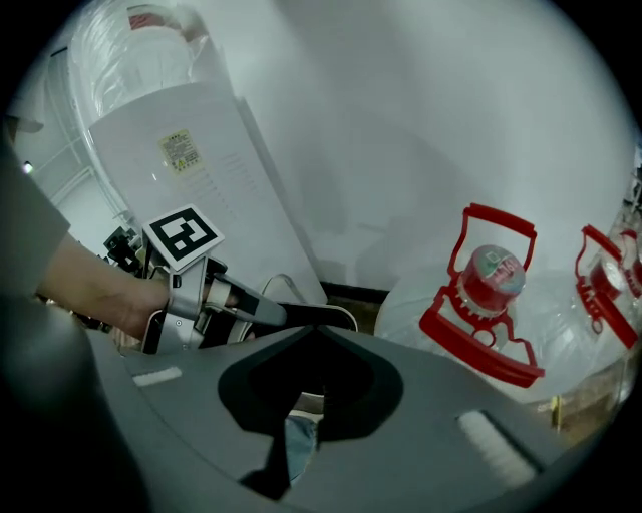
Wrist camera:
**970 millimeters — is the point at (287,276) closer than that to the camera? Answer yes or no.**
yes

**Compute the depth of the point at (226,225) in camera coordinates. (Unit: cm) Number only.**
25.8

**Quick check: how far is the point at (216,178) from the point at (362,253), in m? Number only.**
0.394

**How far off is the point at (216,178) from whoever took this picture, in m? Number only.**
0.221

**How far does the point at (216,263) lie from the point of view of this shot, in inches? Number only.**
5.5

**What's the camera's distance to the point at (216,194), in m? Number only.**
0.229

